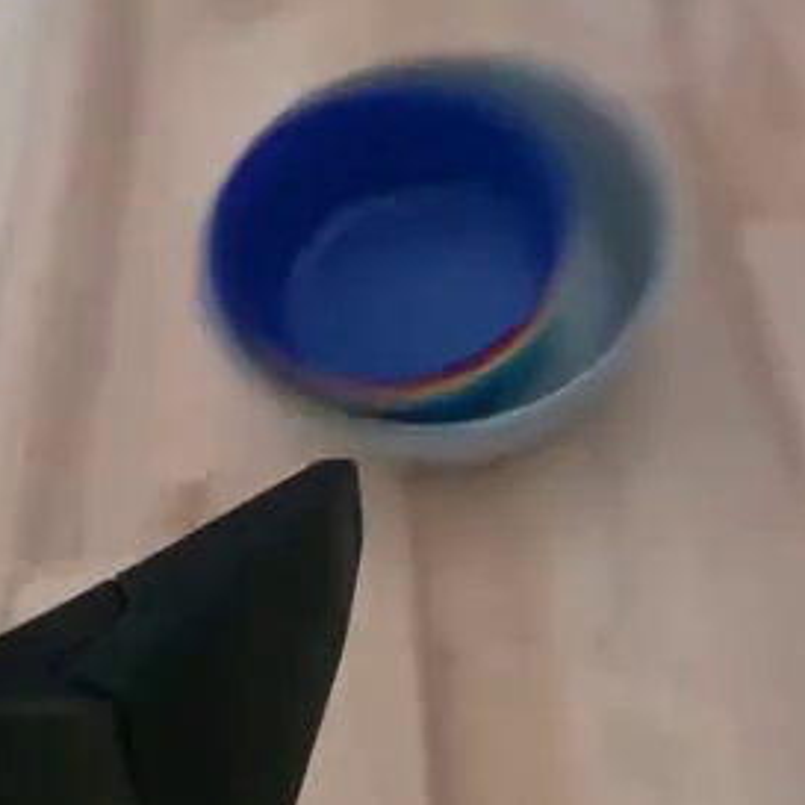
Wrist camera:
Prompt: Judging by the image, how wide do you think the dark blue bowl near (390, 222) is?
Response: 11.5 cm.

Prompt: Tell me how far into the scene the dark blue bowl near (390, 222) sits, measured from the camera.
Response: 35.7 cm.

